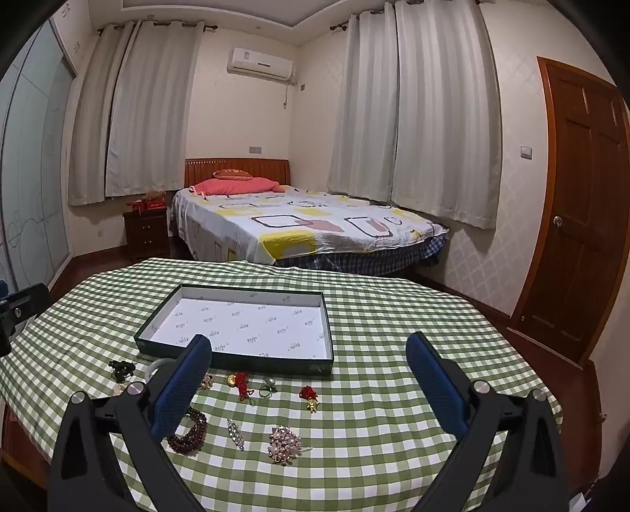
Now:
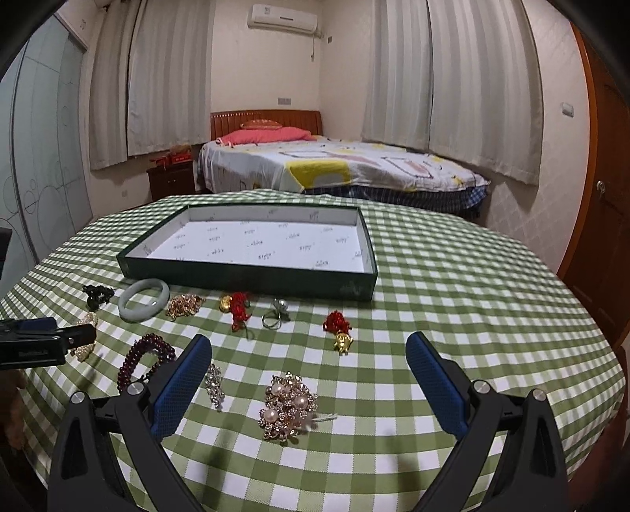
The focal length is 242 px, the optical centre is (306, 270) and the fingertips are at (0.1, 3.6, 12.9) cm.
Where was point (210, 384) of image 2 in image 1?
[233, 435]
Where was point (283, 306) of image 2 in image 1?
[272, 382]
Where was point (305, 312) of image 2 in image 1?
[286, 385]
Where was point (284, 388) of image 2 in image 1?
[280, 434]
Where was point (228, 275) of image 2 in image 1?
[228, 359]
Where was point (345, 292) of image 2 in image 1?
[313, 370]
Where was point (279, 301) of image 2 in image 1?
[269, 379]
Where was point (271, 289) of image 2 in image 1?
[261, 368]
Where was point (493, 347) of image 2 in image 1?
[419, 401]
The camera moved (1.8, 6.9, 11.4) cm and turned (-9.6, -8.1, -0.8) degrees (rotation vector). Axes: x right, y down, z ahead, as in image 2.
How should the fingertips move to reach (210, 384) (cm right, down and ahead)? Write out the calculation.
Same point in image 1: (233, 435)
Lens distortion: too large to triangulate
Depth ≈ 15.4 cm
Right of the camera ≈ -7.2 cm
Down from the camera ≈ 8.4 cm
Offset = (right, down, depth) − fingertips = (-7.2, 8.4, 15.4) − (0.1, 3.6, 12.9) = (-7.3, 4.8, 2.5) cm
Between the fingers? no
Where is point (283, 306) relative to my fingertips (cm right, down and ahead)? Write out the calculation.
Same point in image 1: (272, 382)
Lens distortion: too large to triangulate
Depth ≈ 21.7 cm
Right of the camera = (x − centre x) × depth / focal length = (283 − 306) × 21.7 / 242 = -2.1 cm
Down from the camera = (y − centre y) × depth / focal length = (306 − 270) × 21.7 / 242 = 3.2 cm
Offset = (right, down, depth) − fingertips = (-2.1, 3.2, 21.7) − (0.1, 3.6, 12.9) = (-2.2, -0.4, 8.8) cm
Between the fingers? no
